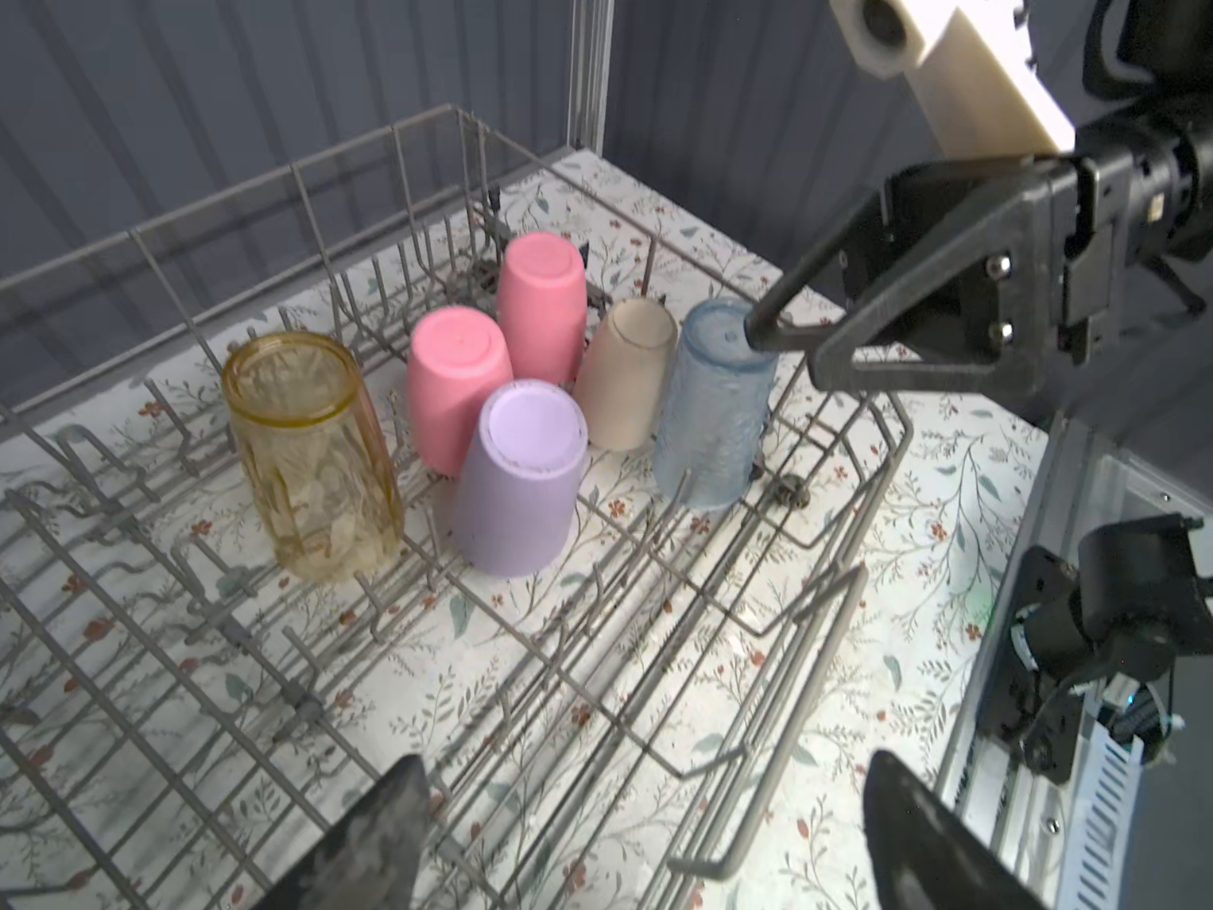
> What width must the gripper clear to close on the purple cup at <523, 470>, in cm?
6.6 centimetres
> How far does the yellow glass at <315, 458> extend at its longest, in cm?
15.5 centimetres
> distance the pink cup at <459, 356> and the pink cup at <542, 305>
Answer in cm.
8.6 centimetres
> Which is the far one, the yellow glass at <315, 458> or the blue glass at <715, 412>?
the blue glass
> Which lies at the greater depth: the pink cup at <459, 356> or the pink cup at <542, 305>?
the pink cup at <542, 305>
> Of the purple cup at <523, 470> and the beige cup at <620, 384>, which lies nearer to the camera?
the purple cup
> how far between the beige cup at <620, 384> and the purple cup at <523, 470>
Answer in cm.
13.6 centimetres
